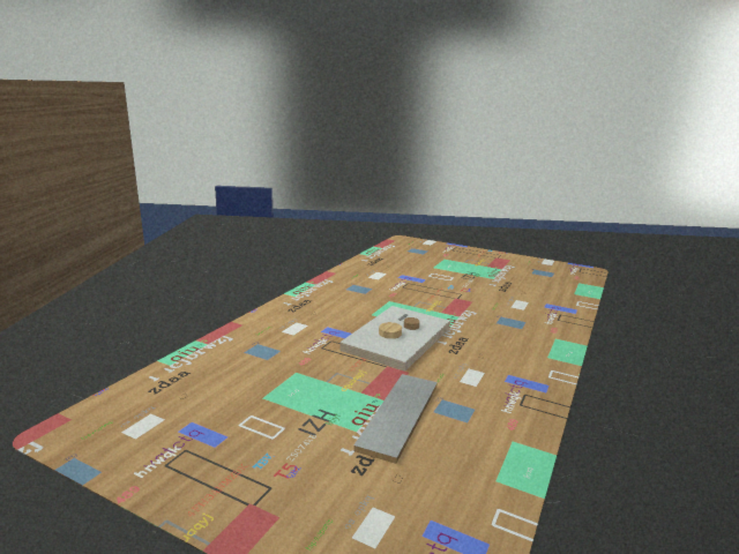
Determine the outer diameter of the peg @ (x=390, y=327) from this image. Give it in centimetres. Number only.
2.3

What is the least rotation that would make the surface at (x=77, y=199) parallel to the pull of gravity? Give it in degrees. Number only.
0

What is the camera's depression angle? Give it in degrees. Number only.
20

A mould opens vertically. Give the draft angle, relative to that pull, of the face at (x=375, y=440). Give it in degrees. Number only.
90

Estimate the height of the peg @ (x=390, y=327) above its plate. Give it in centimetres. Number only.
0.7

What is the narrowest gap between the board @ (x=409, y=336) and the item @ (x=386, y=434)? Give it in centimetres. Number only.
1.4

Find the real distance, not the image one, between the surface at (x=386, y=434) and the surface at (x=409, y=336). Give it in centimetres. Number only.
15.0

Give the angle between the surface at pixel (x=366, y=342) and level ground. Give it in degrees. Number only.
1

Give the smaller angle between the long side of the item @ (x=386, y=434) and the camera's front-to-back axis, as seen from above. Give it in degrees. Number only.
21

